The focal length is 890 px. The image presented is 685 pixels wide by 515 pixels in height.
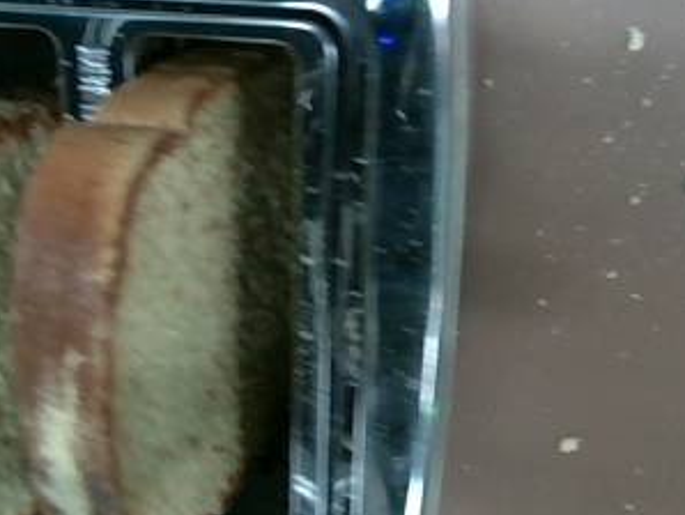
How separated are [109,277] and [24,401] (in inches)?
1.10

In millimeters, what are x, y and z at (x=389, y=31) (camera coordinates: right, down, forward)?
(10, -46, 177)

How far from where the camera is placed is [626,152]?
0.356 meters

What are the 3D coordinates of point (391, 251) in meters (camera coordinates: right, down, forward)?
(0.011, -0.001, 0.193)

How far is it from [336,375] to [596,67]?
20.1 cm

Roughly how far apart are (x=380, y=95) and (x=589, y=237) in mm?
215

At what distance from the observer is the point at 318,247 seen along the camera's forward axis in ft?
0.644

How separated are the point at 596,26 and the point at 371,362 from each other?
0.660 feet

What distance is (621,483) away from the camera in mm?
412

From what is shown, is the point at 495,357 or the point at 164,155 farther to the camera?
the point at 495,357

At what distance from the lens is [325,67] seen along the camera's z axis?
7.15 inches

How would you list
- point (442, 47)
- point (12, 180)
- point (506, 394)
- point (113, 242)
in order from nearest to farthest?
point (113, 242) < point (442, 47) < point (12, 180) < point (506, 394)

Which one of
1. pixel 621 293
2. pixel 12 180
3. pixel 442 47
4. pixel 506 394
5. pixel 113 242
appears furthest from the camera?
pixel 506 394

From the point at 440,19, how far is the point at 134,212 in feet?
0.232

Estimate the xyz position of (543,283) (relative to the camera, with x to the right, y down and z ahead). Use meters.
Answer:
(0.087, 0.011, 0.382)

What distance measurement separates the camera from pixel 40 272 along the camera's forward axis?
15.7cm

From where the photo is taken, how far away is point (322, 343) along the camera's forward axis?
20.5 cm

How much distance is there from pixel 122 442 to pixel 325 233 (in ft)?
0.196

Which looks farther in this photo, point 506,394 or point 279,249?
point 506,394

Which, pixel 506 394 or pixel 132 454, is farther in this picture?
pixel 506 394

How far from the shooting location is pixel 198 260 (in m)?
0.189

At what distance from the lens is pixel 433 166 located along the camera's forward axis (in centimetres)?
18.6

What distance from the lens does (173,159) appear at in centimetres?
17.3
